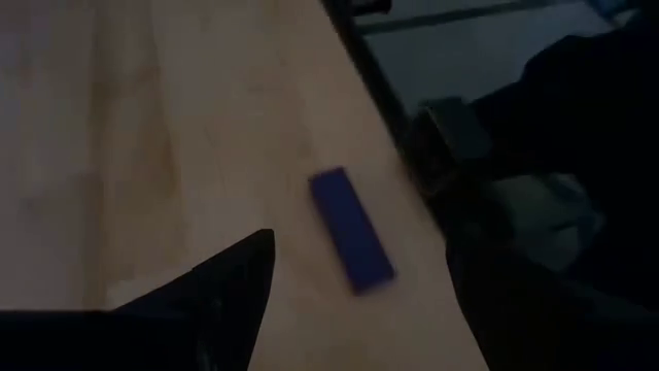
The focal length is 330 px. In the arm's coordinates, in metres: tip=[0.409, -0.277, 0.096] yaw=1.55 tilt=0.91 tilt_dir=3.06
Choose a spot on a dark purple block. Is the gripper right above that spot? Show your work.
Dark purple block: at (369, 271)
Going straight down, the gripper lands at: (338, 307)
Gap right in the picture ≈ 0.017 m
Gap up in the picture ≈ 0.016 m
Picture right, in the arm's axes = (cos(yaw), sin(yaw)) = (cos(1.55), sin(1.55)) = (0.021, 1.000)
Picture up, in the arm's axes = (-sin(yaw), cos(yaw)) = (-1.000, 0.021)
Move = gap right * picture right + gap up * picture up = 0.017 * (0.021, 1.000) + 0.016 * (-1.000, 0.021) = (-0.016, 0.017) m
New position = tip + move = (0.409, -0.277) + (-0.016, 0.017) = (0.393, -0.260) m
Length of the move = sqrt((-0.016)^2 + 0.017^2) = 0.023 m
Lined up (within 0.02 m)? 0.023 >= 0.02, so no
